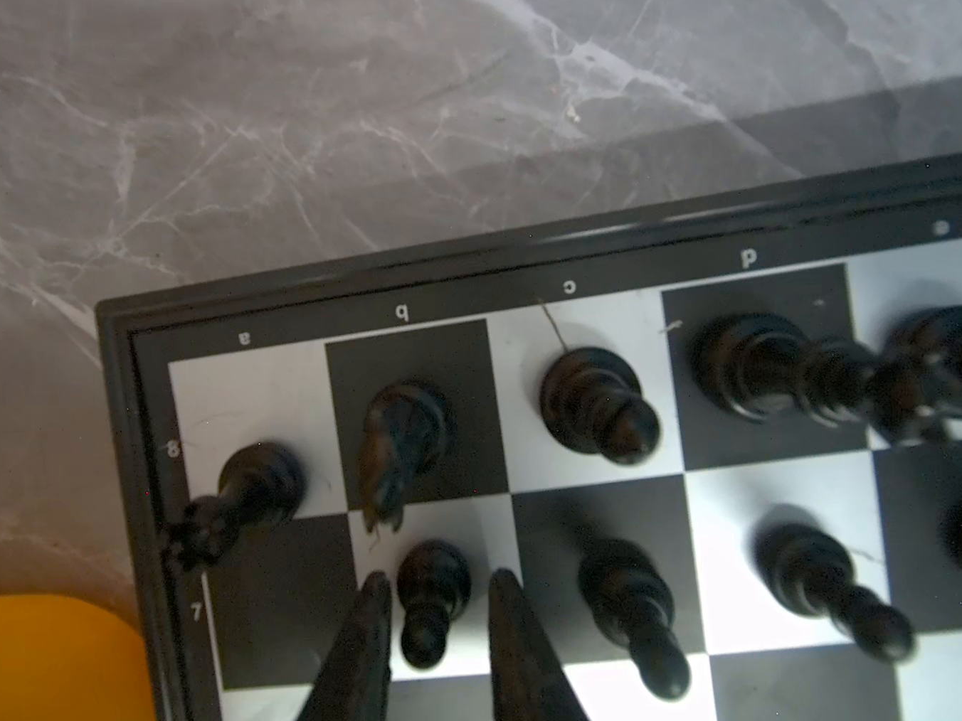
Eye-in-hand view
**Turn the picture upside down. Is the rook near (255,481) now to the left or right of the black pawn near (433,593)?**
right

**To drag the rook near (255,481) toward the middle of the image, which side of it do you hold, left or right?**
right

